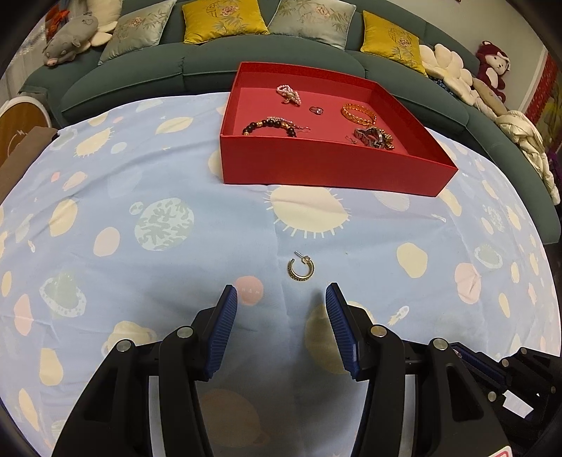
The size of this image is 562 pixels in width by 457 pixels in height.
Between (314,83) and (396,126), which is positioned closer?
(396,126)

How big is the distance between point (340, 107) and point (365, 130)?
0.281ft

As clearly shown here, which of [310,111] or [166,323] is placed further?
[310,111]

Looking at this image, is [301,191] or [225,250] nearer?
[225,250]

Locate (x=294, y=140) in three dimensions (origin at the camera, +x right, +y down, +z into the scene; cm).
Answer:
(0.8, -6.8, 14.4)

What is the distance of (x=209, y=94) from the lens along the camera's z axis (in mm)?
277

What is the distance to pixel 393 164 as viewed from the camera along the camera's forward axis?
167 mm

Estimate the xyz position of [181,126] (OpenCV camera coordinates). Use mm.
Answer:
(-124, -136, 223)

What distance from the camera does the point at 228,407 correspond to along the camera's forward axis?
0.093m

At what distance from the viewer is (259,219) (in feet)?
0.532

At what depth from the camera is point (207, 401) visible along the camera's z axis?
9.4 centimetres

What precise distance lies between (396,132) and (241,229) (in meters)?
0.277

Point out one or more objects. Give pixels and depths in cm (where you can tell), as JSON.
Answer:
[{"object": "green curved sofa", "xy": [210, 66], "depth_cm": 57.1}, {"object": "gold hoop earring", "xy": [300, 269]}, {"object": "red tray", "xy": [334, 168], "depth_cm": 17.1}, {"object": "ring", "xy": [316, 109]}]

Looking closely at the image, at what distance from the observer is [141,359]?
0.206 feet

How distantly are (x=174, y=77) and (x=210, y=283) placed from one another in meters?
0.840

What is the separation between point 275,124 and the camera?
23.1cm

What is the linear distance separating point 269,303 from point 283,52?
0.853m

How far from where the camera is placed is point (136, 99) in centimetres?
60.0
